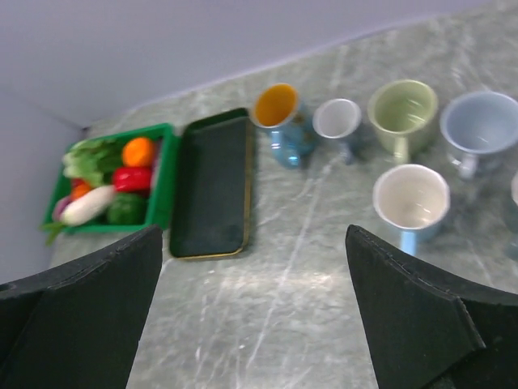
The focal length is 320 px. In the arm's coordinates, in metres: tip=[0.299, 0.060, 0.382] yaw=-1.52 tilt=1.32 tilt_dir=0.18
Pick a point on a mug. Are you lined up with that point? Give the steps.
Mug: pixel (410, 194)
Spot straight below the gripper: (380, 299)
Offset right in the image ~ 0.066 m
Offset up in the image ~ 0.123 m
Image right, in the arm's axes = (cos(yaw), sin(yaw)) = (cos(-1.52), sin(-1.52)) = (0.051, -0.999)
Image up, in the arm's axes = (-sin(yaw), cos(yaw)) = (0.999, 0.051)
Move = offset right * image right + offset up * image up = 0.066 * (0.051, -0.999) + 0.123 * (0.999, 0.051) = (0.126, -0.060) m
Target = tip + move = (0.299, 0.060) + (0.126, -0.060) = (0.425, 0.000) m
Length of the move = sqrt(0.126**2 + (-0.060)**2) = 0.140 m
Lined up (within 0.02 m)? 0.140 >= 0.02, so no
